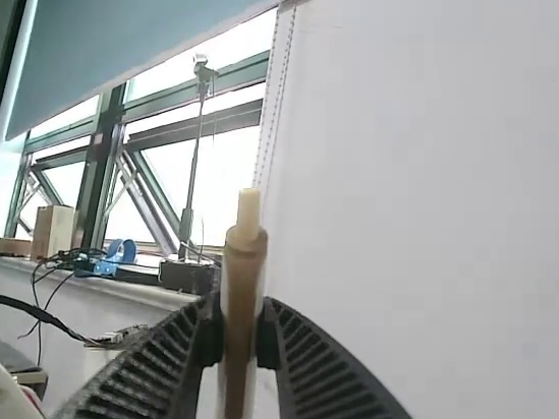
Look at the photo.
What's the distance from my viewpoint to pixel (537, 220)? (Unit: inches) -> About 17.4 inches.
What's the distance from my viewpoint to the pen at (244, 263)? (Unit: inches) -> About 4.4 inches.
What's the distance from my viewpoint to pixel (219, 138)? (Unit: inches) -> About 37.5 inches.
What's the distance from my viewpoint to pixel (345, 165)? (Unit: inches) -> About 23.8 inches.
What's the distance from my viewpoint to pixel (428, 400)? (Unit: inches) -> About 18.6 inches.
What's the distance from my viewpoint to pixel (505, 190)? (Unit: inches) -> About 18.4 inches.
